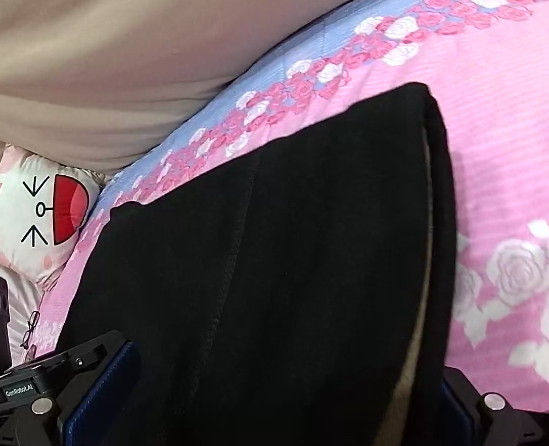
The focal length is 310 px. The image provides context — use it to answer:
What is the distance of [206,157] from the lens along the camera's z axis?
0.35 meters

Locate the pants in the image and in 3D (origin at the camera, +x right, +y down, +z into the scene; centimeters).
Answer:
[267, 273], at (-0.3, 2.2, 13.5)

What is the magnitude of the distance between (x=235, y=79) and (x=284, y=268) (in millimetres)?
400

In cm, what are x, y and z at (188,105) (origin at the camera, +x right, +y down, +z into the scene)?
(-14.1, -19.7, 47.9)

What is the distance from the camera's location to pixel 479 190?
107 mm

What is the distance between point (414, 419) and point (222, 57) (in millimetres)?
430

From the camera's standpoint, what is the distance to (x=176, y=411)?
0.12 meters

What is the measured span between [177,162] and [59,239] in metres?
0.48

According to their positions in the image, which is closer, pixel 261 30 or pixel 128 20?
pixel 128 20

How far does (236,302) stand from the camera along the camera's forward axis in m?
0.14

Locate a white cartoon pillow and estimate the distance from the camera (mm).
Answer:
(35, 216), 605 mm

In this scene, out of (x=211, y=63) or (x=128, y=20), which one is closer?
(x=128, y=20)

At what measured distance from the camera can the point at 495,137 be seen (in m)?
0.11

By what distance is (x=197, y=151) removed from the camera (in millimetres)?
384

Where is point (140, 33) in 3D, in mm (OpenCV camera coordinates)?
(-160, -236, 304)

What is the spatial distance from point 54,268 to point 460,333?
846 millimetres

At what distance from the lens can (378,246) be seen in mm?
109

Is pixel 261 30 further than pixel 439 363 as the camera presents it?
Yes

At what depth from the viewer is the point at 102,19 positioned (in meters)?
0.28
